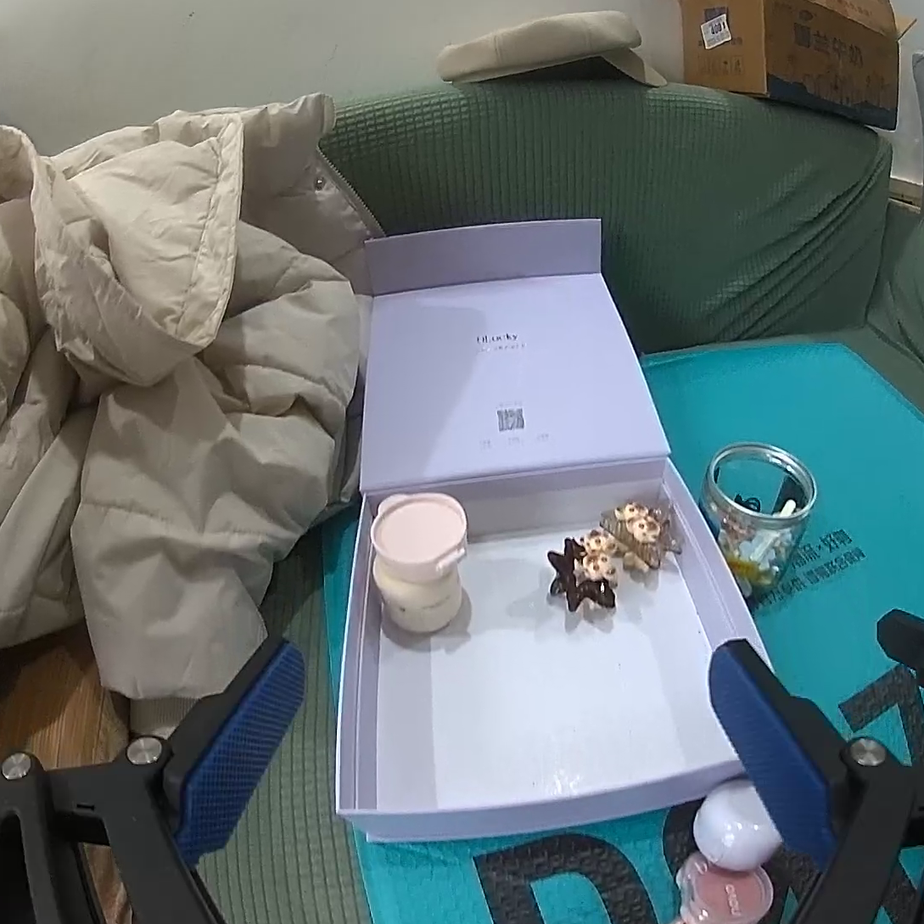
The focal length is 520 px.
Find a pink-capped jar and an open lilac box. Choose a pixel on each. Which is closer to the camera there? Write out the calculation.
Pink-capped jar: at (420, 562), depth ≈ 28.6 cm
Open lilac box: at (526, 816), depth ≈ 21.1 cm
Depths: 21.1 < 28.6
Closer: open lilac box
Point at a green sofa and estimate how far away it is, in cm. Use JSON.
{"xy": [696, 226], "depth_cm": 51.7}
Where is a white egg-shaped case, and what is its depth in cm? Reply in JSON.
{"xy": [730, 825], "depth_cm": 19.4}
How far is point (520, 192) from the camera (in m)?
0.450
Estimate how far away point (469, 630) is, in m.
0.331
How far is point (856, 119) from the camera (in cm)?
44.2
